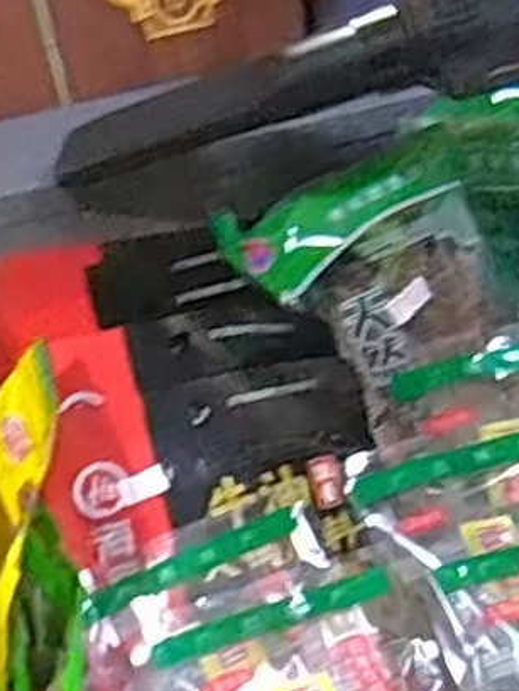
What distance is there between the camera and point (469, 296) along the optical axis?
1.631 feet

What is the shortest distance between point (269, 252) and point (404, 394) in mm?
91

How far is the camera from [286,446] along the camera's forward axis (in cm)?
49.9

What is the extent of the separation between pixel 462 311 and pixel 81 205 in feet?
0.60

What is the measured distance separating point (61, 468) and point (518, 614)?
0.22 metres

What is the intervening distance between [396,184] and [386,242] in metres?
0.03

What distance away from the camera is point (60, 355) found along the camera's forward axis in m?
0.50

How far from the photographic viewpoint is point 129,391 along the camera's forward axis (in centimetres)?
49.8

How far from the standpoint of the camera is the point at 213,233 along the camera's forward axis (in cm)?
48.9

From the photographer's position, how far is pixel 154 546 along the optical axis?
47.9 centimetres

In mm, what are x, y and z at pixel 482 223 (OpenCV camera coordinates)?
(102, -55, 483)

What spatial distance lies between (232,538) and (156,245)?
0.459 feet

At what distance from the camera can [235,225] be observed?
0.48m

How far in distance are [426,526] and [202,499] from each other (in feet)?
0.35

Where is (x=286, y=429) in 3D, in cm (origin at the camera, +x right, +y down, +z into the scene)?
(1.3, 4.1, 50.0)

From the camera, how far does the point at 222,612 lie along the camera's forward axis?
467mm

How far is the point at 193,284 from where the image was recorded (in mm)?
500

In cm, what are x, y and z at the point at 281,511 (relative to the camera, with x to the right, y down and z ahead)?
(1.0, 7.8, 48.9)
